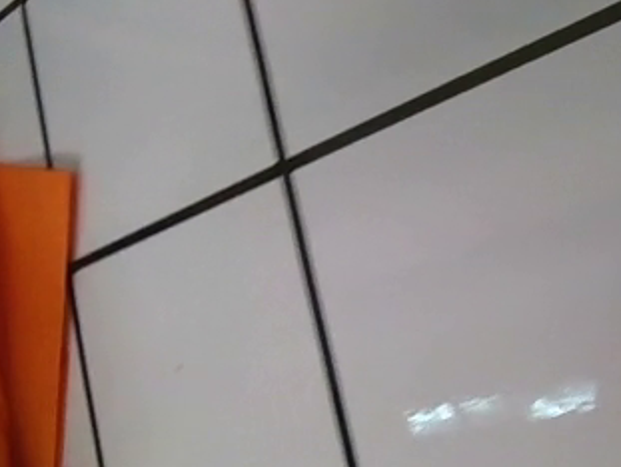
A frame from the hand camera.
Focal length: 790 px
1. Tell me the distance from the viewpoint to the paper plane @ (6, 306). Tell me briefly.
11.3 in, roughly.
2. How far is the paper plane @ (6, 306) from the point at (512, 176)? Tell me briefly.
Around 7.7 in.
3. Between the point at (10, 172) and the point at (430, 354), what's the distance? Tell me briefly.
roughly 6.9 in
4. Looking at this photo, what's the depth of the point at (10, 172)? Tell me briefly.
About 11.3 in from the camera.
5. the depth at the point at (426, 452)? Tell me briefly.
Roughly 7.2 in from the viewpoint.
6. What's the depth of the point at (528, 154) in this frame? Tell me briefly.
Looks like 6.6 in.
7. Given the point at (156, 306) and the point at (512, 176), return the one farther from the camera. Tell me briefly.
Farther: the point at (156, 306)
